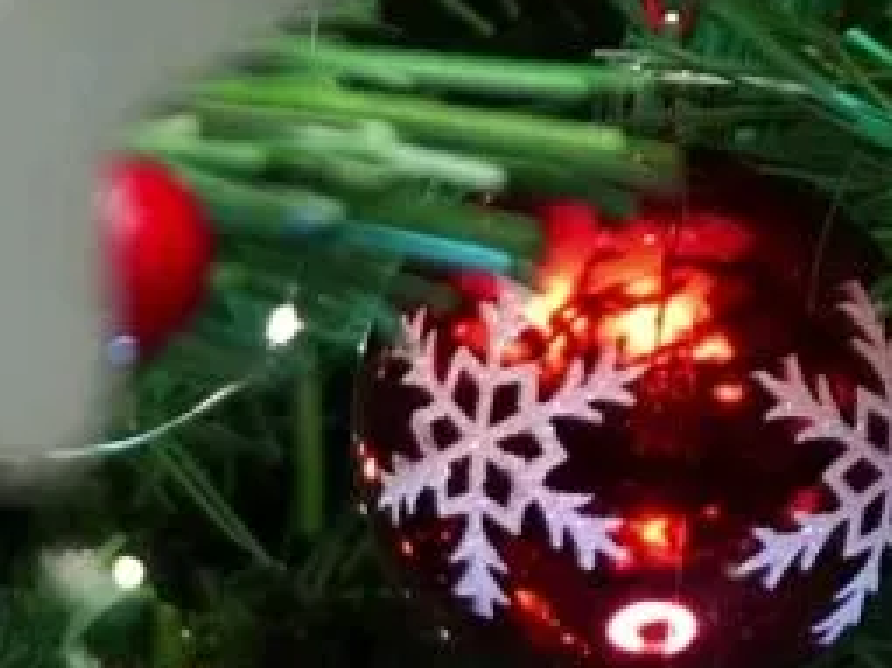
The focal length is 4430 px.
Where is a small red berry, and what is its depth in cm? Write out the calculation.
Pixel: (152, 250)
Edge pixels: (145, 162), (162, 344)
Span in pixels = sqrt((162 - 145)**2 + (344 - 162)**2) = 183 px
Physical span ~ 1.5 cm
Depth = focal length * physical span / span in pixels = 4430 * 1.5 / 183 = 36.3 cm
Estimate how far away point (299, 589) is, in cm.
67.8
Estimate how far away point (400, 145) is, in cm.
38.0
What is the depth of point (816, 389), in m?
0.543
